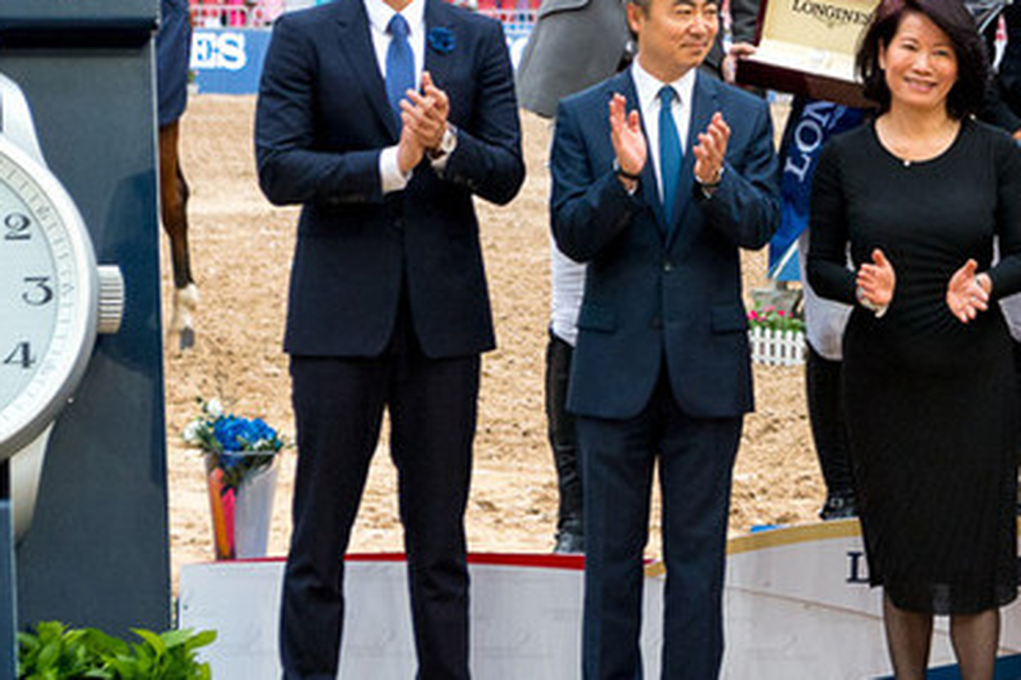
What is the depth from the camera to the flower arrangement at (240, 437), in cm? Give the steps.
Edges: (200, 401), (268, 468)
Actual size parallel to the image plane ≈ 21.8 cm
Size in pixels = √((268 - 200)² + (468 - 401)²) = 95 px
Focal length ≈ 2190 px
Distance = focal length · actual size / size in pixels = 2190 · 21.8 / 95 = 502.5 cm
